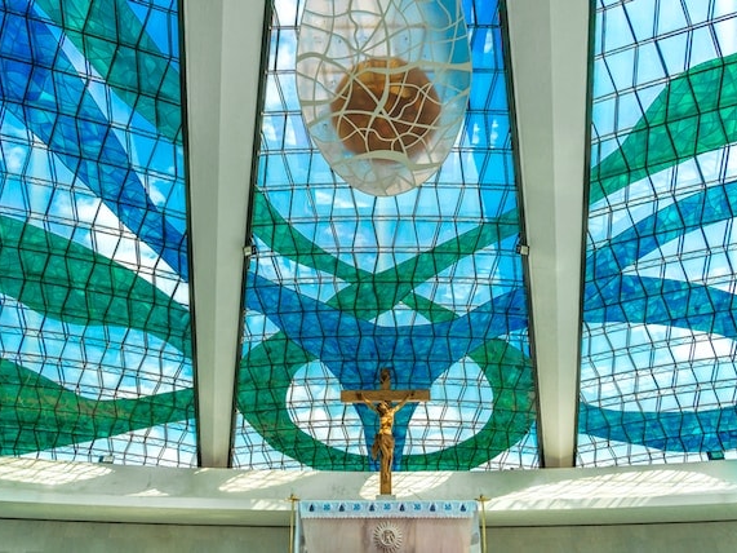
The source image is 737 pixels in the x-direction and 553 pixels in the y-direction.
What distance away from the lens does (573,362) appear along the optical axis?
97.2ft

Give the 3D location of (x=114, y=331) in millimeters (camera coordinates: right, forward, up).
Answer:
(-9455, 30194, -2040)

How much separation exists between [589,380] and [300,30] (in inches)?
919

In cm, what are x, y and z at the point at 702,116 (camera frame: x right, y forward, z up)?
(984, 2377, 469)

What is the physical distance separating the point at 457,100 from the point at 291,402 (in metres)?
23.2

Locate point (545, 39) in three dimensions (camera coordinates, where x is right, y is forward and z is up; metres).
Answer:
(4.80, 21.97, 6.43)

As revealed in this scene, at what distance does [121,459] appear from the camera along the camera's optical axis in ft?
111

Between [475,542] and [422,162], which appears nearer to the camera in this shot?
[422,162]

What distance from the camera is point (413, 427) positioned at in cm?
3421

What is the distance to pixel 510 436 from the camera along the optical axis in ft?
111

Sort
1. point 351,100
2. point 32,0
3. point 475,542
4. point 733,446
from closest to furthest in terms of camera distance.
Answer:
point 351,100, point 475,542, point 32,0, point 733,446

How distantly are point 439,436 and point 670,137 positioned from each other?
1623 centimetres

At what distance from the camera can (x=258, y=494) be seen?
32.4 m

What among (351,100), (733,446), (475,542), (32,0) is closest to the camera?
(351,100)

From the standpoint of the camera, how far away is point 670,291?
2866 centimetres

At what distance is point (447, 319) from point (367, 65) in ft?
66.4

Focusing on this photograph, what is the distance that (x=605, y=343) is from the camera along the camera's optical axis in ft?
101

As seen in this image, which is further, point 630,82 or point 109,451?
point 109,451

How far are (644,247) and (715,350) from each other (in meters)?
5.71

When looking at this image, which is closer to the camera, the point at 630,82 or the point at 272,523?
the point at 630,82

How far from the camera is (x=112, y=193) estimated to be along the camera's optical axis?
26357mm

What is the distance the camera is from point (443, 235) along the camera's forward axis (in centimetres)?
2814

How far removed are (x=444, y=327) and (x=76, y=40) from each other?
16.3 m
